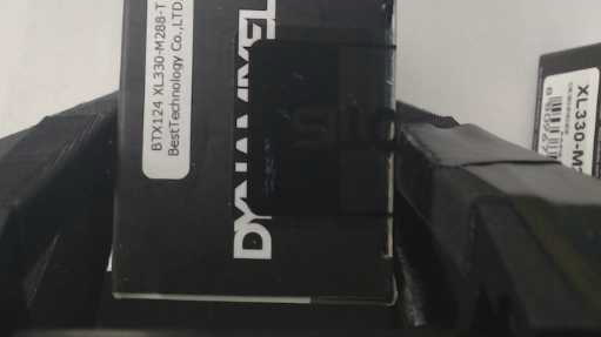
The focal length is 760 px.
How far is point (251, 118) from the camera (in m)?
0.129
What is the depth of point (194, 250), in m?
0.127
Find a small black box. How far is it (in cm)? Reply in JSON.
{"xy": [254, 187], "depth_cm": 12.8}
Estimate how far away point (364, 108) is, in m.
0.129
